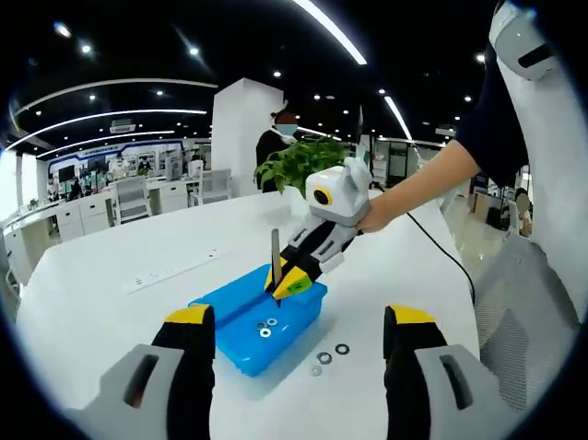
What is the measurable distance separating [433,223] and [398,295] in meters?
0.653

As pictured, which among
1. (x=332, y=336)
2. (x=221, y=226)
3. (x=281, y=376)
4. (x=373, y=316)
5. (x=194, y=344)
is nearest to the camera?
(x=194, y=344)

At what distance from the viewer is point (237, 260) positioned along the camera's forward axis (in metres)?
0.442

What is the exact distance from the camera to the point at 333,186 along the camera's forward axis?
0.717ft

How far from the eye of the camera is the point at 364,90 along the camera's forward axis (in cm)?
327.5

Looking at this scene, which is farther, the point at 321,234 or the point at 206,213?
the point at 206,213

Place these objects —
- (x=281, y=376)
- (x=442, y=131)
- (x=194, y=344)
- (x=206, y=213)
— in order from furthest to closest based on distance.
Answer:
(x=442, y=131) → (x=206, y=213) → (x=281, y=376) → (x=194, y=344)

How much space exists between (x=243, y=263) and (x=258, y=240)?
0.139 m

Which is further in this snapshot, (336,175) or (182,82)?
(182,82)

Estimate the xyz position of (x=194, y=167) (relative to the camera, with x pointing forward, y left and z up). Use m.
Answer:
(3.095, 1.811, 0.957)

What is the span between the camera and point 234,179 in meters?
3.130

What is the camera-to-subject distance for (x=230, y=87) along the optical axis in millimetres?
2848

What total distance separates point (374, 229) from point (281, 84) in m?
4.123

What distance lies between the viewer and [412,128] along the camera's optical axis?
4512mm

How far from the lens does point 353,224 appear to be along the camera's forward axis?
23.2cm

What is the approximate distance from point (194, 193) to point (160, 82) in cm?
263.7

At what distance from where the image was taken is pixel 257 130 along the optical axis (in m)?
3.136

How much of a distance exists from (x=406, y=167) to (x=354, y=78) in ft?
10.257

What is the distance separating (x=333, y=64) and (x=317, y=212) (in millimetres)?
3565

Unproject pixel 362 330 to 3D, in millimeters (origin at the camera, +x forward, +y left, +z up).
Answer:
(240, -100, -162)

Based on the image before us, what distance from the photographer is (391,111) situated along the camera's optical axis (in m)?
3.997

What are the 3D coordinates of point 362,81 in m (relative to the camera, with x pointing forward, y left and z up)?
(2.918, -1.328, 2.721)

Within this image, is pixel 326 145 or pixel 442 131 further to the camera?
pixel 442 131
